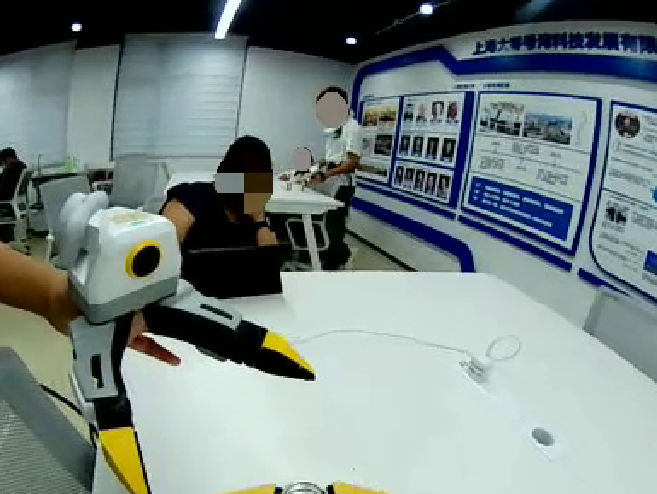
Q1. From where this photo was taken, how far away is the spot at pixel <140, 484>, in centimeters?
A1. 12.9 centimeters from the camera.

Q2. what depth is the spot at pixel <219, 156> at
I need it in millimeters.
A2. 4444 millimeters.

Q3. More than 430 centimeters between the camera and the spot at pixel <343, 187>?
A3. no

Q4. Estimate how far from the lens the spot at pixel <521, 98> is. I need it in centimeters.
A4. About 227.6 centimeters from the camera.

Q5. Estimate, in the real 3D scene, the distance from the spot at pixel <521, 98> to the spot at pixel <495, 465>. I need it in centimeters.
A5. Around 269.4 centimeters, point to point.

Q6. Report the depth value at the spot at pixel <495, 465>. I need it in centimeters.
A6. It's about 36.0 centimeters away.

